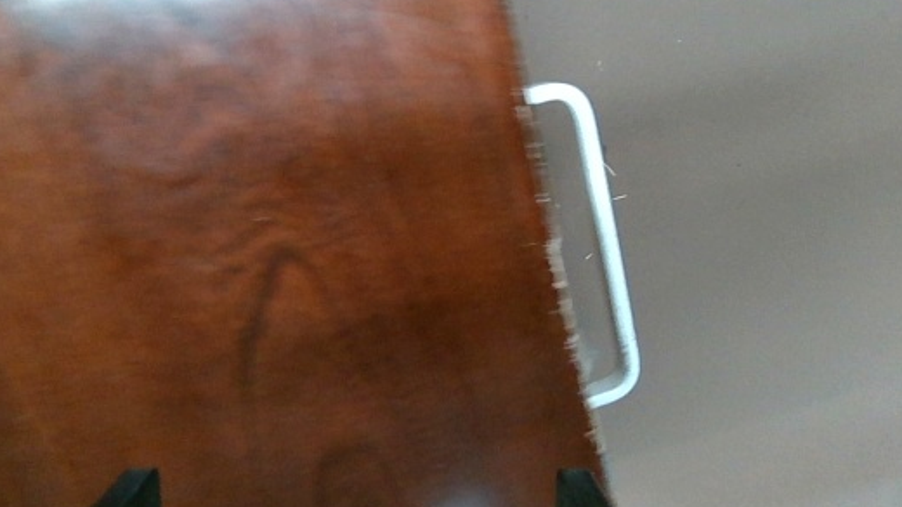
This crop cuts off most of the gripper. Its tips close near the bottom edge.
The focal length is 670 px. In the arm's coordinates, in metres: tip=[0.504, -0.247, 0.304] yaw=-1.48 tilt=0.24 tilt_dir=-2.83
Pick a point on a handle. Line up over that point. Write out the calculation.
Handle: at (606, 224)
Going straight down, the gripper lands at: (359, 309)
Gap right in the picture ≈ 0.174 m
Gap up in the picture ≈ -0.040 m, ignoring height (the point only appears above the landing spot because of the viewpoint)
Picture right, in the arm's axes = (cos(yaw), sin(yaw)) = (cos(-1.48), sin(-1.48)) = (0.091, -0.996)
Picture up, in the arm's axes = (-sin(yaw), cos(yaw)) = (0.996, 0.091)
Move = gap right × picture right + gap up × picture up = 0.174 × (0.091, -0.996) + (-0.040) × (0.996, 0.091) = (-0.024, -0.177) m
New position = tip + move = (0.504, -0.247) + (-0.024, -0.177) = (0.480, -0.424) m
Distance to move = √((-0.024)² + (-0.177)²) = 0.179 m
Lined up before the move (within 0.02 m)? 0.179 ≥ 0.02, so no
